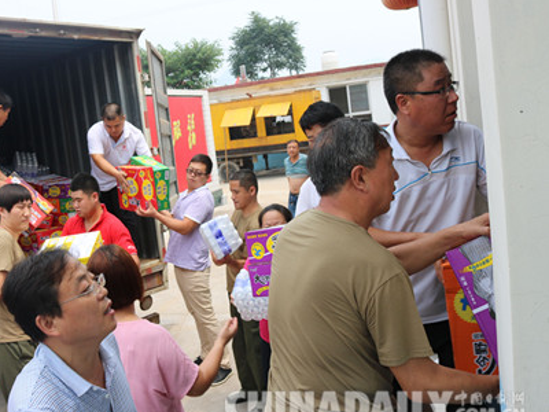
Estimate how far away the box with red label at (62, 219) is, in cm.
602.0
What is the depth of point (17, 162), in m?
6.867
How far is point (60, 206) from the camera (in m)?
6.047
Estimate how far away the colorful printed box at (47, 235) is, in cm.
558.2
